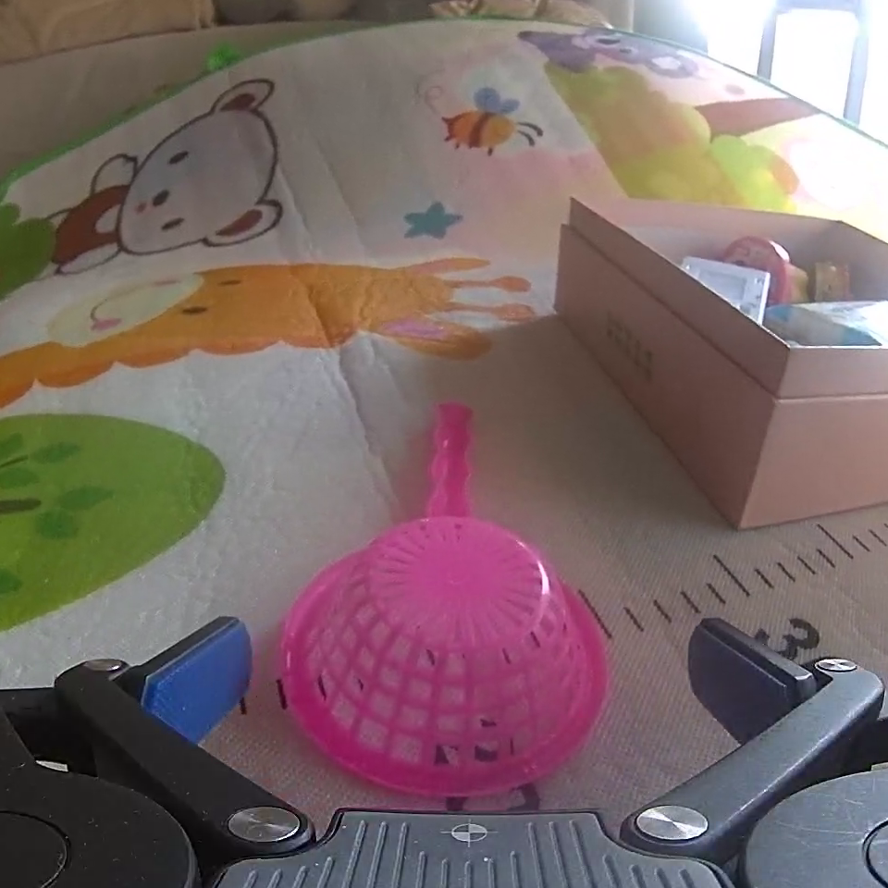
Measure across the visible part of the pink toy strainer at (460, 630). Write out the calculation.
True size ≈ 7.2 cm
Endpoints: (354, 551), (592, 729)
Apparent size = sqrt((592 - 354)^2 + (729 - 551)^2) = 297 px
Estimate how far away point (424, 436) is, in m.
0.269
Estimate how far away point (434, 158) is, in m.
0.541
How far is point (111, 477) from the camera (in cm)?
23.2
